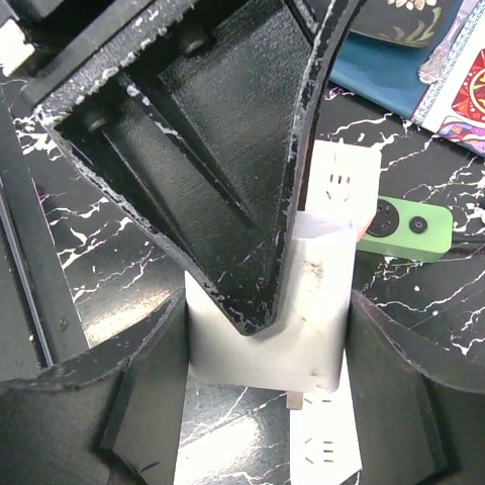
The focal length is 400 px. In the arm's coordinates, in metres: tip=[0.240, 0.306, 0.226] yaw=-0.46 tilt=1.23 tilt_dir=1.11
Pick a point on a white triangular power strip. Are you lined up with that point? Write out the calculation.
White triangular power strip: at (324, 449)
Where the gripper would land if it went straight down: (269, 298)
Error right in the picture ≈ 0.039 m
Error up in the picture ≈ -0.072 m
Picture right, in the arm's axes = (cos(yaw), sin(yaw)) = (cos(-0.46), sin(-0.46)) = (0.896, -0.444)
Picture up, in the arm's axes = (-sin(yaw), cos(yaw)) = (0.444, 0.896)
Move = error right * picture right + error up * picture up = 0.039 * (0.896, -0.444) + (-0.072) * (0.444, 0.896) = (0.003, -0.082) m
New position = tip + move = (0.240, 0.306) + (0.003, -0.082) = (0.243, 0.224) m
Distance to move = sqrt(0.003^2 + (-0.082)^2) = 0.082 m
Lined up (within 0.02 m)? 0.082 >= 0.02, so no
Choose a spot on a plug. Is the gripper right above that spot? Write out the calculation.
Plug: at (345, 171)
Where the gripper would land if it went straight down: (269, 298)
Error right in the picture ≈ 0.055 m
Error up in the picture ≈ 0.125 m
Picture right, in the arm's axes = (cos(yaw), sin(yaw)) = (cos(-0.46), sin(-0.46)) = (0.896, -0.444)
Picture up, in the arm's axes = (-sin(yaw), cos(yaw)) = (0.444, 0.896)
Move = error right * picture right + error up * picture up = 0.055 * (0.896, -0.444) + 0.125 * (0.444, 0.896) = (0.105, 0.088) m
New position = tip + move = (0.240, 0.306) + (0.105, 0.088) = (0.345, 0.394) m
Distance to move = sqrt(0.105^2 + 0.088^2) = 0.137 m
Lined up (within 0.02 m)? 0.137 >= 0.02, so no
